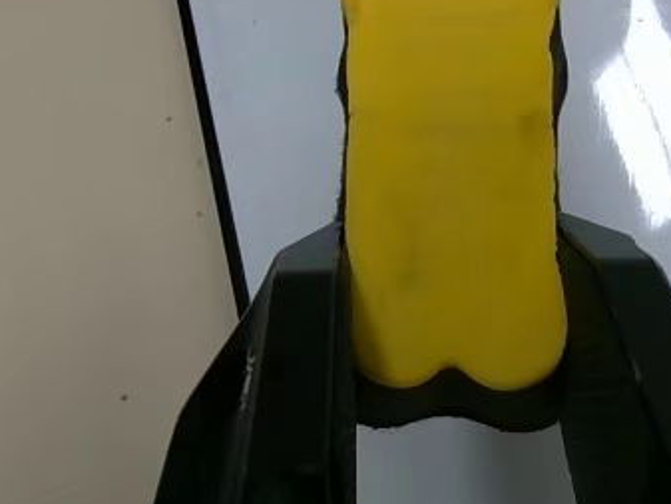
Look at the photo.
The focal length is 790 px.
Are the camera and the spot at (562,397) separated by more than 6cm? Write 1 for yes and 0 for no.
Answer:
1
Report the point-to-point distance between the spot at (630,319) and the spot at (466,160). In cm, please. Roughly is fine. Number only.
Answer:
3
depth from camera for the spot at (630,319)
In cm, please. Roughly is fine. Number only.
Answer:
7
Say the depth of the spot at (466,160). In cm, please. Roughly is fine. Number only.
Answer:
9
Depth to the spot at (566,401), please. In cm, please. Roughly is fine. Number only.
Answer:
8
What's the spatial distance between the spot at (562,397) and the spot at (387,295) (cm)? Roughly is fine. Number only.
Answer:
2
